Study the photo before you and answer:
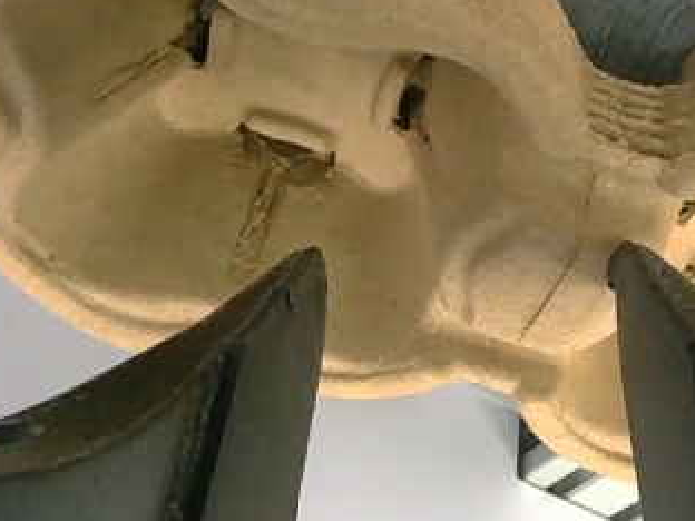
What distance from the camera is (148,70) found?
170mm

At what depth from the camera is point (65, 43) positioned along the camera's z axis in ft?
0.498

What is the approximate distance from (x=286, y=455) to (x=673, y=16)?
12.2cm

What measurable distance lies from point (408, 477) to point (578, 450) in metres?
0.119

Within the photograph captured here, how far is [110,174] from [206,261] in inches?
0.99

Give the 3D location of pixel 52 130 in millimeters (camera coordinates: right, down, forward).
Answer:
(-51, -23, 160)

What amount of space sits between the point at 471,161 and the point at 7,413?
0.499 ft

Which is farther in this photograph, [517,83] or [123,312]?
[123,312]

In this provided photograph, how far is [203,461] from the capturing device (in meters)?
0.086

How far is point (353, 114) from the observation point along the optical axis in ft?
0.574

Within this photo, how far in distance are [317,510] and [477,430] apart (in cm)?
7.4

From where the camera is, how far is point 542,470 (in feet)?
1.029

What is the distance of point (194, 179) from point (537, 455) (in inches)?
7.17

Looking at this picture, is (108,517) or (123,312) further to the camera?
(123,312)

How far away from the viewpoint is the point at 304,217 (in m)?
0.188

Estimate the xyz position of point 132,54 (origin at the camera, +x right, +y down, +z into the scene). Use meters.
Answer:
(-0.040, -0.038, 0.166)

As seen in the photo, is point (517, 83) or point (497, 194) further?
point (497, 194)

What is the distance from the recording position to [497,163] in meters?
0.143

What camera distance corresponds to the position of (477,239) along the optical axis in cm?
15.0

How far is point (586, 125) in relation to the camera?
129 mm

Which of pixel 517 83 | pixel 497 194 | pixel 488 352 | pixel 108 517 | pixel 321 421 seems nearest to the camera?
pixel 108 517

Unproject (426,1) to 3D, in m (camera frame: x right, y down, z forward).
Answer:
(0.011, -0.035, 0.115)

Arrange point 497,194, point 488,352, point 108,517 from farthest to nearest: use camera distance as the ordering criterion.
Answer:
point 488,352 > point 497,194 > point 108,517
